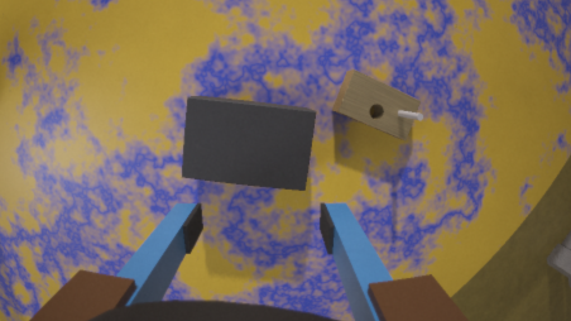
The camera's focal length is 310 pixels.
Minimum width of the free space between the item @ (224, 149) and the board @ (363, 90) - 2.0 cm
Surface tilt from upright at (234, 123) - 90°
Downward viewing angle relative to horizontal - 76°
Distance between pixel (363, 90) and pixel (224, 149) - 10.7 cm
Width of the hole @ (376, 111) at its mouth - 1.2 cm
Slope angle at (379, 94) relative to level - 0°
